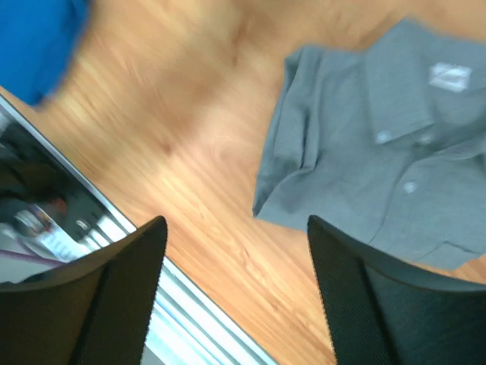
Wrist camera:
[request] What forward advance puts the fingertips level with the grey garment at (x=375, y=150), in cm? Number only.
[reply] 14.1
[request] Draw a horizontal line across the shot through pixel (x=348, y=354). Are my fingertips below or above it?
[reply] above
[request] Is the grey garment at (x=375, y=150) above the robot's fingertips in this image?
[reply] yes
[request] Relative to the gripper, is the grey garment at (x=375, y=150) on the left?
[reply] no
